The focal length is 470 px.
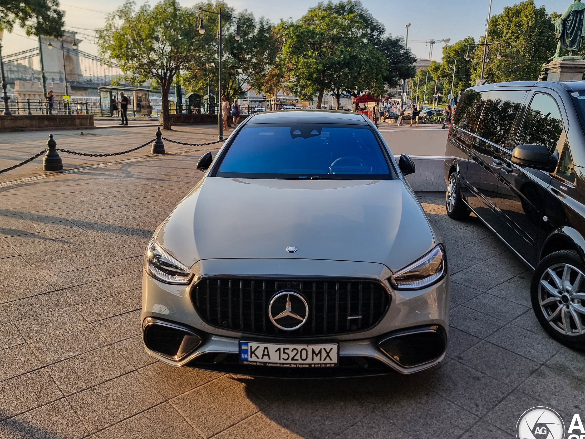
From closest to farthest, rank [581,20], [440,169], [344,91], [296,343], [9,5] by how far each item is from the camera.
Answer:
[296,343] → [440,169] → [9,5] → [581,20] → [344,91]

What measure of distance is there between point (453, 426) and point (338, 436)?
2.07 ft

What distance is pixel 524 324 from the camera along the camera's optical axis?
12.3 ft

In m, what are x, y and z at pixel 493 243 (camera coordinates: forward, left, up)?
(5.91, -2.57, -0.30)

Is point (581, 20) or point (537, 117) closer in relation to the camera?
point (537, 117)

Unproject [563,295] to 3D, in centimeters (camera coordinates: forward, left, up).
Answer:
(336, -196, -55)

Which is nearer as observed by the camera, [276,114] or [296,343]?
[296,343]

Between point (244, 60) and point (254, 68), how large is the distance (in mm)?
881

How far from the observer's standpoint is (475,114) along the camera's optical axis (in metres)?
6.34

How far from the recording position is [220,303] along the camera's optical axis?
2531mm

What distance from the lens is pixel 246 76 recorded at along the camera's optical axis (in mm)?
34762

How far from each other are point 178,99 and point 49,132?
40.1ft

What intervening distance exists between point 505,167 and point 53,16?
743 inches

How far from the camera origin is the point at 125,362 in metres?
3.19

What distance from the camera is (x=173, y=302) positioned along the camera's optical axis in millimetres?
2599

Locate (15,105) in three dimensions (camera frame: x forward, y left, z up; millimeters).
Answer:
(36483, 21525, 8864)

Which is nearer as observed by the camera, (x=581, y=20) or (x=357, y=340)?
(x=357, y=340)

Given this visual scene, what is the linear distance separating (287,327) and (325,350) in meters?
0.23

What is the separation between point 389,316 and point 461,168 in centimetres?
465

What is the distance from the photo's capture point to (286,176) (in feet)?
12.2

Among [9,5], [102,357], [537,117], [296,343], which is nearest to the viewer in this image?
[296,343]

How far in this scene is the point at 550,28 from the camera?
5024 centimetres

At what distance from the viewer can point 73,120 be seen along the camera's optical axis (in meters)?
25.9
